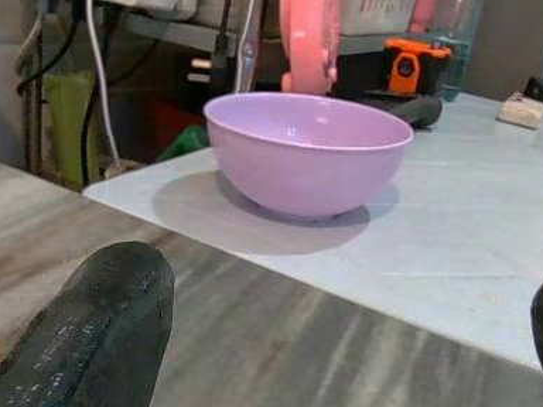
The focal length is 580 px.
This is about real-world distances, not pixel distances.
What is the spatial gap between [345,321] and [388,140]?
0.620 ft

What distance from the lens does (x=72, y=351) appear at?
6.6 cm

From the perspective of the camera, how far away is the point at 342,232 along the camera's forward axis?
38.8 centimetres

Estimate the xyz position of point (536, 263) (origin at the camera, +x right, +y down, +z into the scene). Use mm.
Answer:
(180, 40, 371)

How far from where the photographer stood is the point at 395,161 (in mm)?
378

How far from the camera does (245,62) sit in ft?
1.832

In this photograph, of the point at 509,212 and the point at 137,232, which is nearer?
the point at 137,232

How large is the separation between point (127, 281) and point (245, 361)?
17.1 centimetres

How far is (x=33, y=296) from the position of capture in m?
0.275

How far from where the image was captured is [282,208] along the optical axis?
0.381 m

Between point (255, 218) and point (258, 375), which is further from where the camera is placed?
point (255, 218)

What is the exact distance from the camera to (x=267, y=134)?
45.3cm

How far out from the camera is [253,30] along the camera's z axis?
1.803ft

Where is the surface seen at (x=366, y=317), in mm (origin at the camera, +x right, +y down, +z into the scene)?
(49, 58, 287)

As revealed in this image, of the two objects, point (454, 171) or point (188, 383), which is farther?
point (454, 171)

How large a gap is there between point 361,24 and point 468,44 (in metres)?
0.215

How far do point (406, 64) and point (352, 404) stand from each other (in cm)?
59.5
